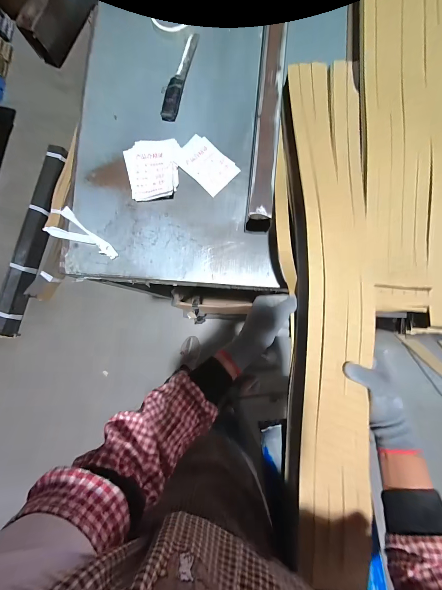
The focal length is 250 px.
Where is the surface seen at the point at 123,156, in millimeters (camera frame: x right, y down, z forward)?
(-197, -278, 513)

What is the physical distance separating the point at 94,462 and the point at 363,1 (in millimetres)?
812

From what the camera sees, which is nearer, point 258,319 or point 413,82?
point 258,319

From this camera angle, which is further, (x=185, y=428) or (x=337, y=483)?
(x=337, y=483)

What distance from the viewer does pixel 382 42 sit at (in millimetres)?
444

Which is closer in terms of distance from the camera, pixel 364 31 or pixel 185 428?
pixel 185 428

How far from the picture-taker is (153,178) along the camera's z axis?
0.504 metres

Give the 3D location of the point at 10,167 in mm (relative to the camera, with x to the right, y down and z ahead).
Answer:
(-1264, -766, 1530)

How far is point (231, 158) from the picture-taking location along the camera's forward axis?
0.506 m

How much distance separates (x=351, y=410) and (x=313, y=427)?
0.203ft

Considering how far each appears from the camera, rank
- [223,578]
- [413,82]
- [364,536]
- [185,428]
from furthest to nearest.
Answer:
[413,82] → [364,536] → [185,428] → [223,578]

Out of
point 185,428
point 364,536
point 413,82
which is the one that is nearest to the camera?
point 185,428

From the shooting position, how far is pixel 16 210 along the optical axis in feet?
5.251

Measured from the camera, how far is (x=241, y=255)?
1.611 feet

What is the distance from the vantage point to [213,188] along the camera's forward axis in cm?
50.0

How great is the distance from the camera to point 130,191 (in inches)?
20.03

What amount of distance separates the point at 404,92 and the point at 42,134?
2043mm

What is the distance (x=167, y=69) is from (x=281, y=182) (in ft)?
1.185

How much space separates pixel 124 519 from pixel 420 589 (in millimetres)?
329

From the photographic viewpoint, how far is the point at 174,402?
1.056 feet

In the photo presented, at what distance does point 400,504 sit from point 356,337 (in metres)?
0.215

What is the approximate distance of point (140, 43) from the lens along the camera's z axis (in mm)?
530

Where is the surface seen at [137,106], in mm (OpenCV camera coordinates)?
(-171, -386, 523)
